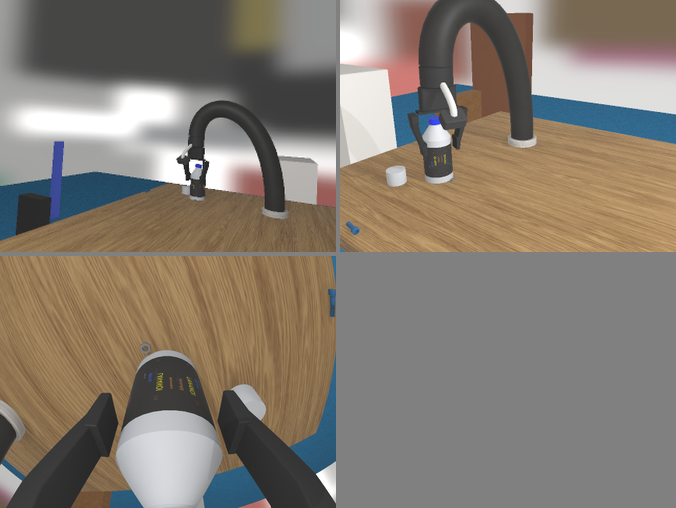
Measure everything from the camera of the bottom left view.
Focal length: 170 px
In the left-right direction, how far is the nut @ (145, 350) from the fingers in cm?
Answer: Left by 2.1 centimeters
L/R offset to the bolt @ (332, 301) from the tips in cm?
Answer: Right by 20.1 centimeters
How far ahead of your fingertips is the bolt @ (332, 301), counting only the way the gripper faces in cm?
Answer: Approx. 6.5 centimeters
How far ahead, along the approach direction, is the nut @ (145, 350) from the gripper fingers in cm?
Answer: Approx. 7.2 centimeters
